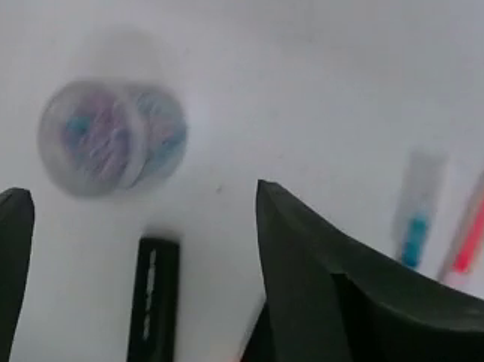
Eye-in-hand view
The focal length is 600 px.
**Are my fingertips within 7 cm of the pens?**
no

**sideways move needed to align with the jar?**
Best guess: 1.9 cm left.

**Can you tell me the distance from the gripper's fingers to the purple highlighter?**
Distance is 19.6 cm.

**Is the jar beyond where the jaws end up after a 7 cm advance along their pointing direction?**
yes

